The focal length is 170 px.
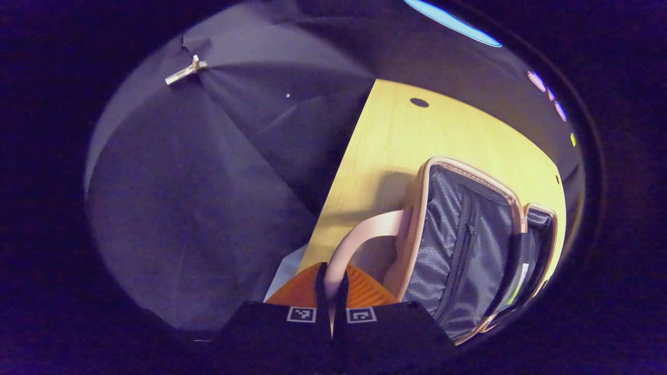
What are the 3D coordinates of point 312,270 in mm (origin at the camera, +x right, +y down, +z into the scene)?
(-15, 69, 113)

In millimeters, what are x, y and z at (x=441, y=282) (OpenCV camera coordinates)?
(143, 136, 153)

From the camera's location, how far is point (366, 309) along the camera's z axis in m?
0.063

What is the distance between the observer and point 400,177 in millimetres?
264

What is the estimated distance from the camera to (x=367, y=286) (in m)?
0.092

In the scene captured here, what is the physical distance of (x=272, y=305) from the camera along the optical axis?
2.43 inches

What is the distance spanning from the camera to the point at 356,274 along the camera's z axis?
109mm

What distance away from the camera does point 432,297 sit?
0.143 metres

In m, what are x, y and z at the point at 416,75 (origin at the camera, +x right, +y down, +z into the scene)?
(0.243, -0.382, 0.329)

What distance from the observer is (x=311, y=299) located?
75 millimetres

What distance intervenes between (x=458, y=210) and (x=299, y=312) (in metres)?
0.234

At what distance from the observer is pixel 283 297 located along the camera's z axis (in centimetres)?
7.5

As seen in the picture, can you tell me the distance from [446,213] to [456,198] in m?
0.032

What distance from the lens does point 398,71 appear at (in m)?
0.344
